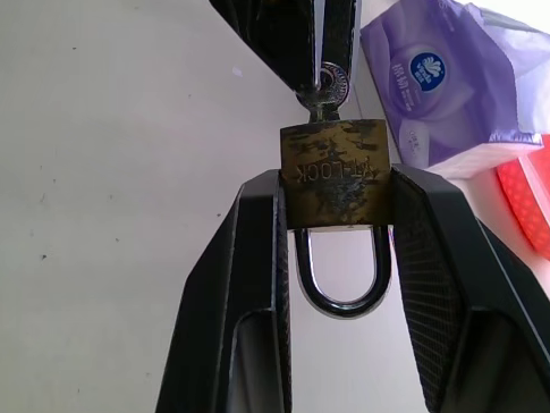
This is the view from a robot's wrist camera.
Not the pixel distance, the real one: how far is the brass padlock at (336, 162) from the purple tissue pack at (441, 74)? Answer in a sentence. The purple tissue pack at (441, 74) lies at a distance from the brass padlock at (336, 162) of about 7.6 in.
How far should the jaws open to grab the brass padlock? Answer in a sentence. Side to side, the width of the brass padlock is about 0.9 in.
